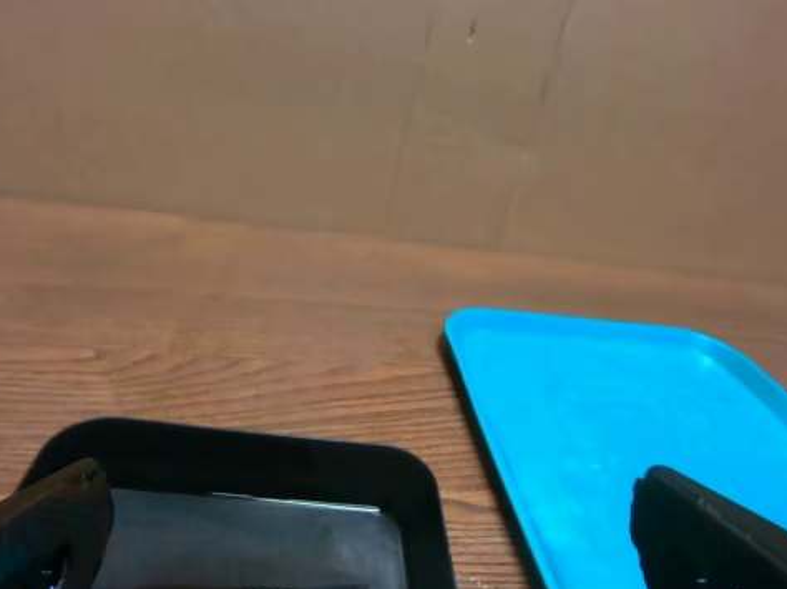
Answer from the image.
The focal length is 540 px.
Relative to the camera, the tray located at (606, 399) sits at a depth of 42.7 centimetres.
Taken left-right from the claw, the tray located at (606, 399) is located 18.5 centimetres right.
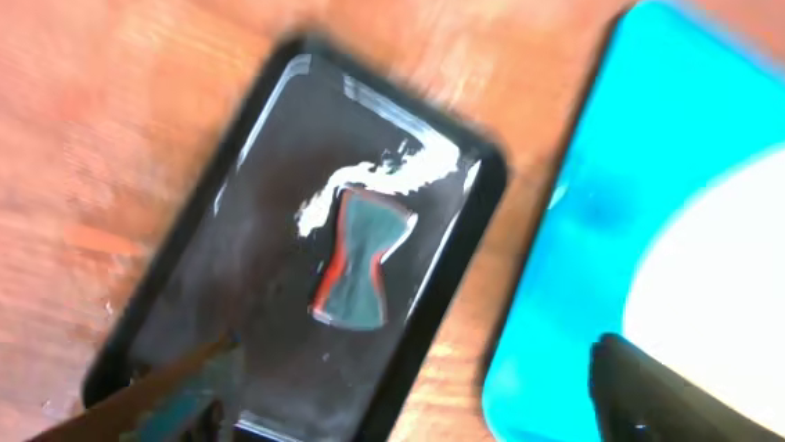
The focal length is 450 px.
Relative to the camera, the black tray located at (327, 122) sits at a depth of 32.9 centimetres.
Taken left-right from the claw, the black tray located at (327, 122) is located 6.7 centimetres left.
